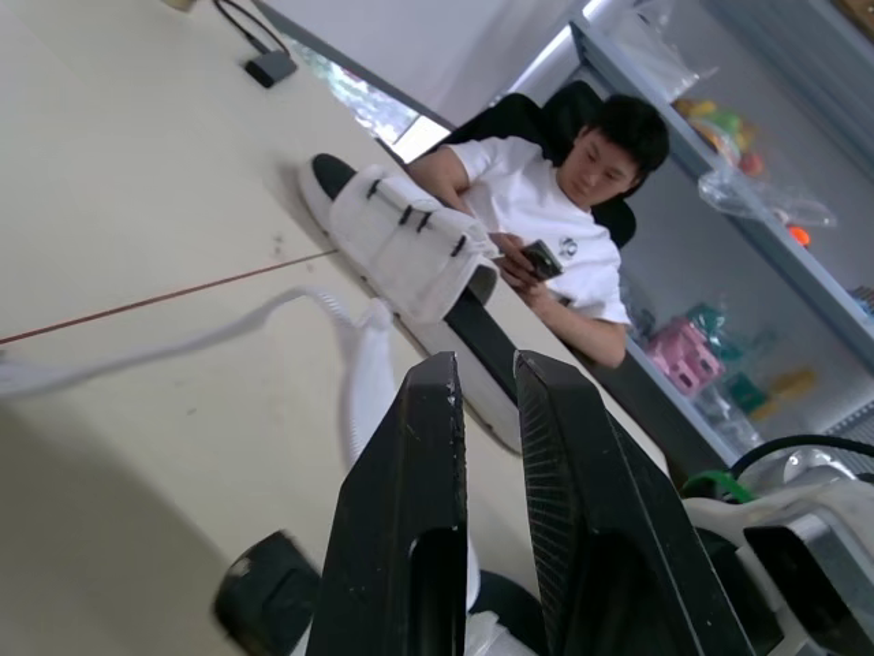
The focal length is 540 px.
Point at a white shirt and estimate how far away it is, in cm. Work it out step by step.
Pixel: (514, 194)
Edge pixels: (475, 142), (623, 323)
Size in pixels = √((623 - 475)² + (323 - 142)²) = 234 px
True size ≈ 53.3 cm
Distance from the camera = focal length × true size / size in pixels = 540 × 53.3 / 234 = 123.0 cm
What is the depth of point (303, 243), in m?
0.338
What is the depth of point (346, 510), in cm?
6.3
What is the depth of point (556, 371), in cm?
8.6
